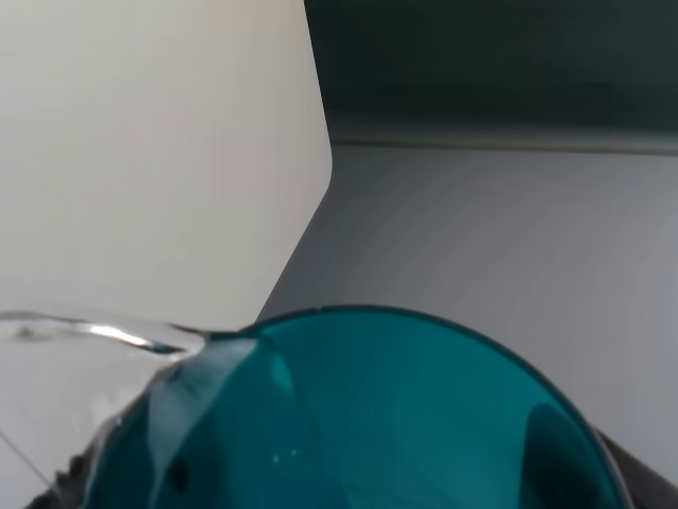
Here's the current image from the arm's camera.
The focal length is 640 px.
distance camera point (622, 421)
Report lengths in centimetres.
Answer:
45.4
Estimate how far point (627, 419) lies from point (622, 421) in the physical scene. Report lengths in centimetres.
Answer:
0.4
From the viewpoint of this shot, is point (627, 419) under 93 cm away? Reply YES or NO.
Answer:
YES
